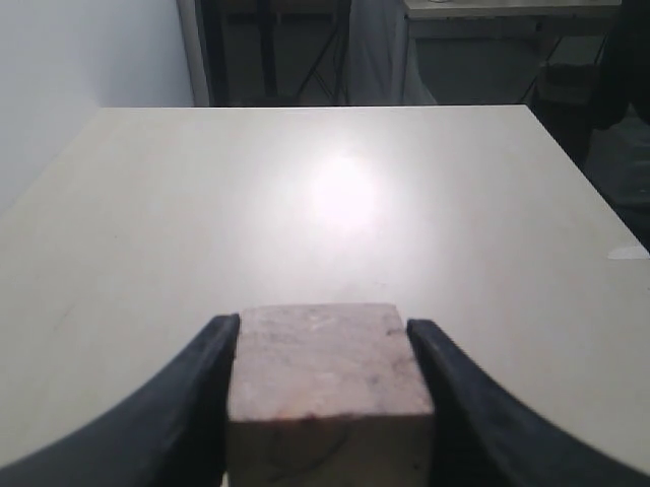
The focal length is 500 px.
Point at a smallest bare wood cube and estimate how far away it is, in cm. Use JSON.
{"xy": [330, 410], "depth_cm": 8.2}
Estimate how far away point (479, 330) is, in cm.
42.4
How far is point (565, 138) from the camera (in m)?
2.026
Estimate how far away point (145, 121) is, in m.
0.782
